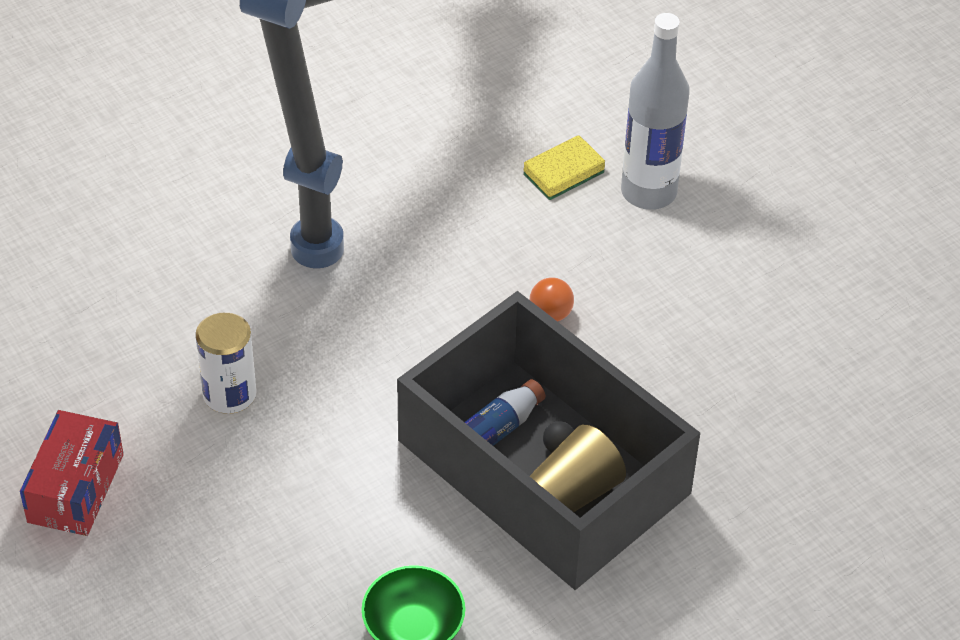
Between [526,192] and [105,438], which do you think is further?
[526,192]

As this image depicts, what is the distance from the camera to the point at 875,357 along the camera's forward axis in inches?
111.88

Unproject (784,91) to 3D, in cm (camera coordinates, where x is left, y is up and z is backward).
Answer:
(-42.5, 31.9, -315.0)

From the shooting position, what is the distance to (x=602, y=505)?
254.0 centimetres

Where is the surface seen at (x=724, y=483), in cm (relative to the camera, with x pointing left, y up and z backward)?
(-29.4, -19.6, -271.1)

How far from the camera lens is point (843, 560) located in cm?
264.2

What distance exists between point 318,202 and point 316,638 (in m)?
0.584

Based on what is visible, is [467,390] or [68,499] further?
[467,390]

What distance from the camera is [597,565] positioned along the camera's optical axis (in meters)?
2.614

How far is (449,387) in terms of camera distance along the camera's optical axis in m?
2.734

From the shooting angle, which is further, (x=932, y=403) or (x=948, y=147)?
(x=948, y=147)

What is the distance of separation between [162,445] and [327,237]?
362 mm

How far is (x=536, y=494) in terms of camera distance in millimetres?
2548

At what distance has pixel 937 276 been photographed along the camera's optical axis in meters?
2.932

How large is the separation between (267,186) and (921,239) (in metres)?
0.870

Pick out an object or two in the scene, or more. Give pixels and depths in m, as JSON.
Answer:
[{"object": "sponge", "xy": [564, 167], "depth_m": 3.014}]

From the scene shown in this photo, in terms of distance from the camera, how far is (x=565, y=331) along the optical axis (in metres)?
2.704

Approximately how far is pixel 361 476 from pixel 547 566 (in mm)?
255
